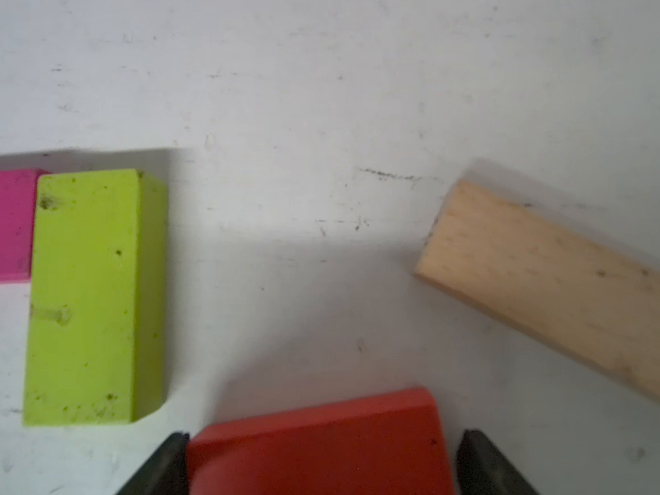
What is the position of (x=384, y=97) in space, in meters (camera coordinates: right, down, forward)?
(0.016, -0.041, 0.111)

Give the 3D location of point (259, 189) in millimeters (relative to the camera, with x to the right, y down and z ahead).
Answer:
(-21, -16, 109)

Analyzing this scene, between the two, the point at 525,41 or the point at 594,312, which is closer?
the point at 594,312

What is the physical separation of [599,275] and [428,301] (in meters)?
0.040

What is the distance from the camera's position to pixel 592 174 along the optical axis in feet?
0.346

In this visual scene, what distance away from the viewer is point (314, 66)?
113mm

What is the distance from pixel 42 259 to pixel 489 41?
0.137 meters

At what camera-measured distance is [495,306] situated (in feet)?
0.297

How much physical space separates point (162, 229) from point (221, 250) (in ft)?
0.058

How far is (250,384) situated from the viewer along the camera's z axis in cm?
10.5

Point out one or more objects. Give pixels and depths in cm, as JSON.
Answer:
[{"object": "loose wood block", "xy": [598, 306], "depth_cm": 8.9}, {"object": "red block", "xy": [322, 486], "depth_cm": 8.3}, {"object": "lime block", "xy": [95, 294], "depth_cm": 9.6}]

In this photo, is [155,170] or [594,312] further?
[155,170]

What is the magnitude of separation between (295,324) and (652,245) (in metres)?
0.098

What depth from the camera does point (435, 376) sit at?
0.102 meters

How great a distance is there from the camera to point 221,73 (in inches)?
4.49

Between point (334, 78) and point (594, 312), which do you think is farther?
point (334, 78)

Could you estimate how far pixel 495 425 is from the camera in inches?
3.94

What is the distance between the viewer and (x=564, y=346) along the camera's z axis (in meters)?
0.089
